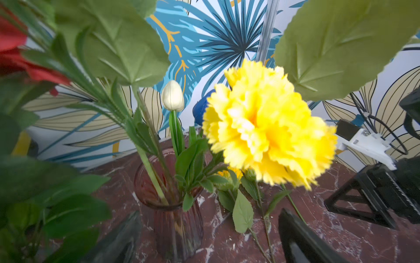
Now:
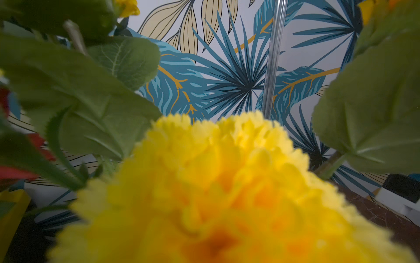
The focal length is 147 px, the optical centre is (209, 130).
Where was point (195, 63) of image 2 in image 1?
[189, 14]
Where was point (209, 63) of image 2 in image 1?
[203, 16]
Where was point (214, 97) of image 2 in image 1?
[207, 55]
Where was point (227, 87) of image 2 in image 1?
[220, 45]
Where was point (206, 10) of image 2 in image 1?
out of view
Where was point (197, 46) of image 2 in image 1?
out of view
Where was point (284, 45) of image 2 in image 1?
[282, 4]
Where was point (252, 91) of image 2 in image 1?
[246, 52]
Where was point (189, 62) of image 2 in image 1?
[182, 12]
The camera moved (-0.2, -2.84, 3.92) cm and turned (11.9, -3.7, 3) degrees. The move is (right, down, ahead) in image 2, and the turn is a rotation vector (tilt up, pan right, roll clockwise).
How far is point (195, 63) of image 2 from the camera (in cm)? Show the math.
Same point in image 1: (189, 14)
Lens distortion: small, but non-square pixels can throw off triangulation
Depth by eye ≈ 48.2 cm
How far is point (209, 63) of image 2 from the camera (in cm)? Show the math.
Same point in image 1: (203, 16)
Lens distortion: small, but non-square pixels can throw off triangulation
Depth by eye ≈ 51.0 cm
